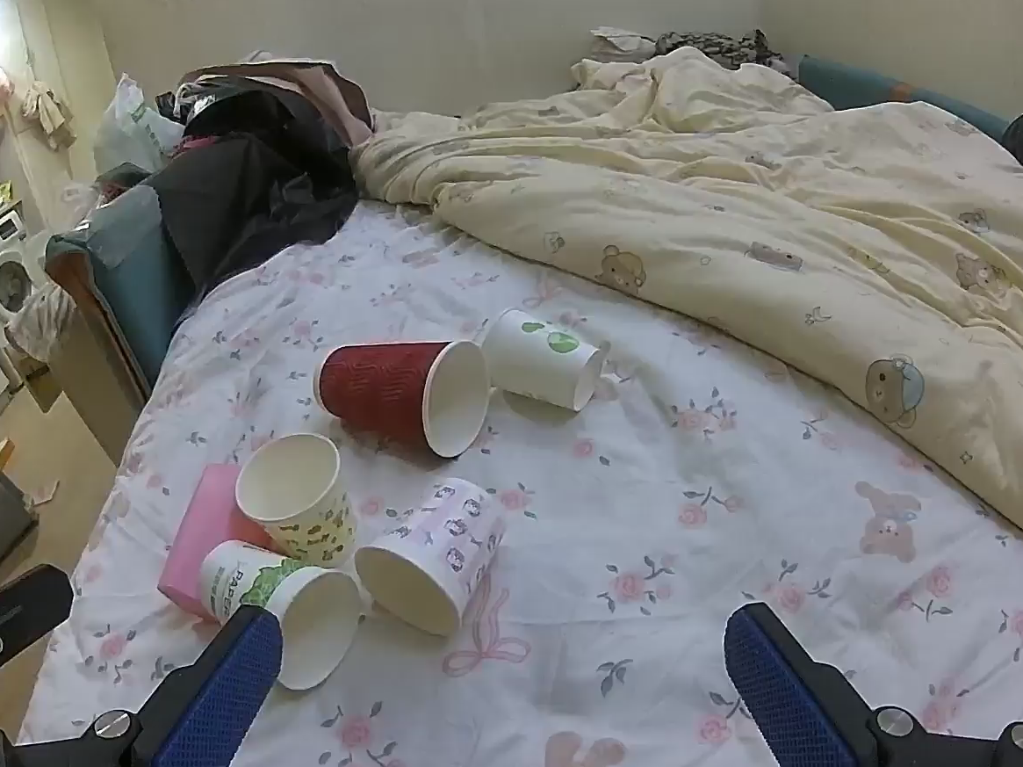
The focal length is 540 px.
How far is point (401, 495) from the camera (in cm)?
38.7
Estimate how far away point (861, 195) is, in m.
0.515
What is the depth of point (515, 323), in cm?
41.8
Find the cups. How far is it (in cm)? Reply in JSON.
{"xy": [428, 557], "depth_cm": 27.0}
